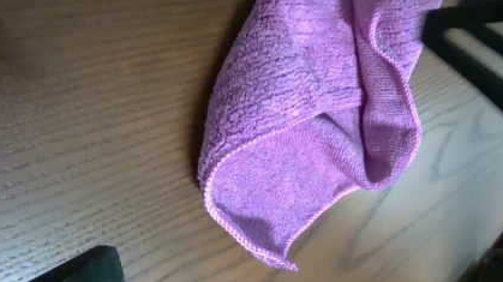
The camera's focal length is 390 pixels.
### Along the viewing direction, how far away is the cloth at 313,132?
approximately 22.8 centimeters

### sideways move needed to align with the cloth at 313,132?
right by 1.0 centimeters

